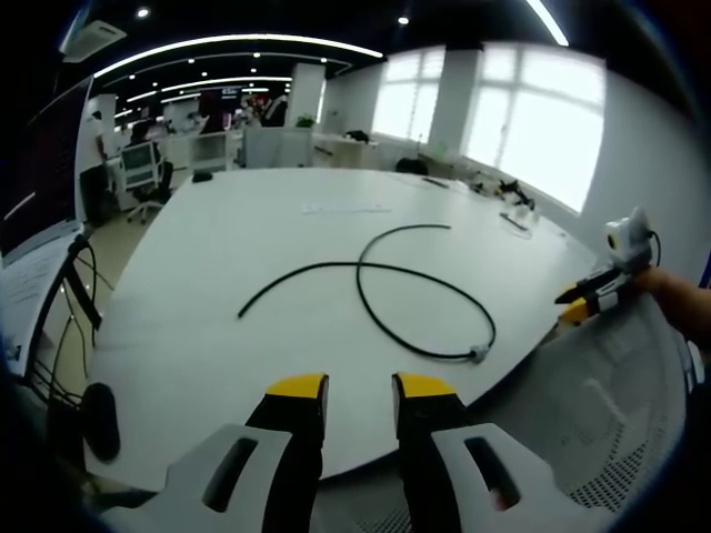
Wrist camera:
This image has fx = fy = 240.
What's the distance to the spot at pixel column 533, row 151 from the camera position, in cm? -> About 177.6 centimeters
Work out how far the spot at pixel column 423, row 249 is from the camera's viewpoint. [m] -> About 0.557 meters
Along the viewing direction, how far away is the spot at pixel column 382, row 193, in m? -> About 0.897 meters
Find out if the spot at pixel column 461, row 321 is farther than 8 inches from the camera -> Yes
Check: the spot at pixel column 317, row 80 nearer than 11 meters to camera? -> Yes
